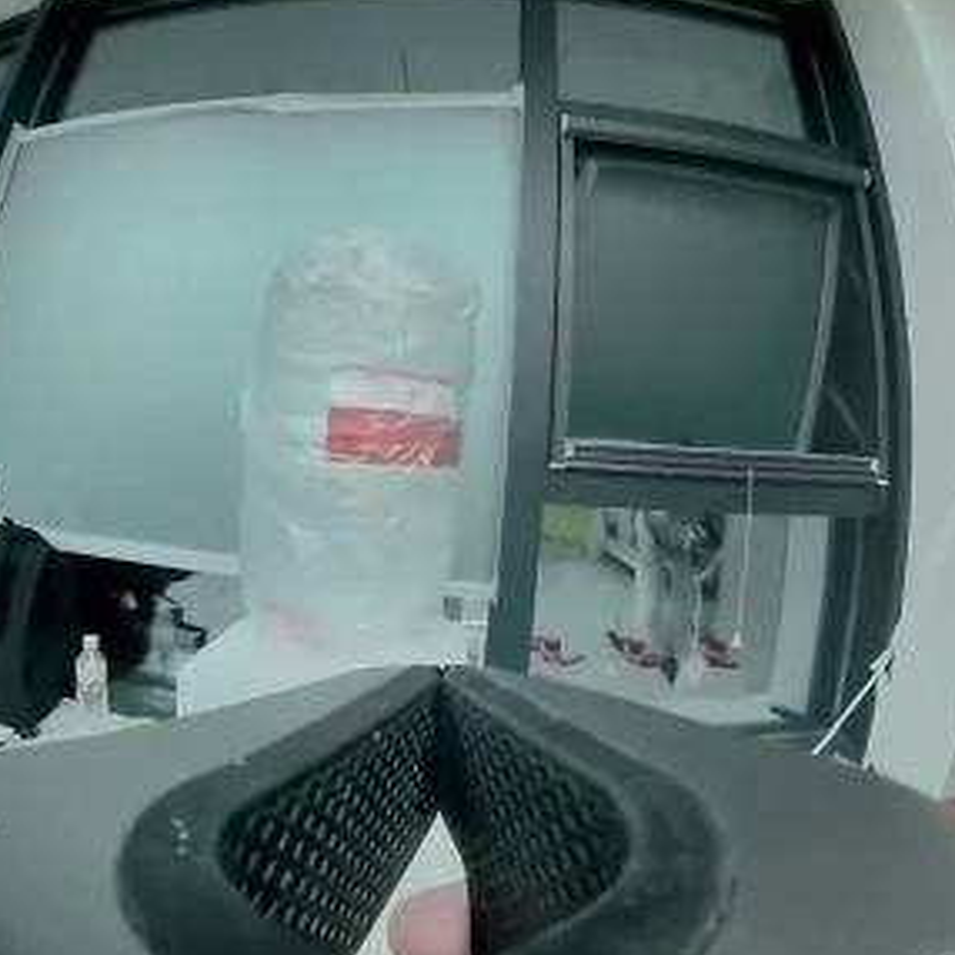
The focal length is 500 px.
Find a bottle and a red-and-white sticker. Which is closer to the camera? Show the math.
Bottle: at (91, 679), depth: about 97.0 cm
Red-and-white sticker: at (382, 415), depth: about 51.1 cm
Compare the depths: 51.1 < 97.0
Answer: red-and-white sticker
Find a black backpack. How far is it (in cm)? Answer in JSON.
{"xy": [11, 649], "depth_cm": 91.2}
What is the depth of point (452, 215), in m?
1.178
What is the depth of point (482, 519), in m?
1.097
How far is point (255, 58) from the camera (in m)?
1.331
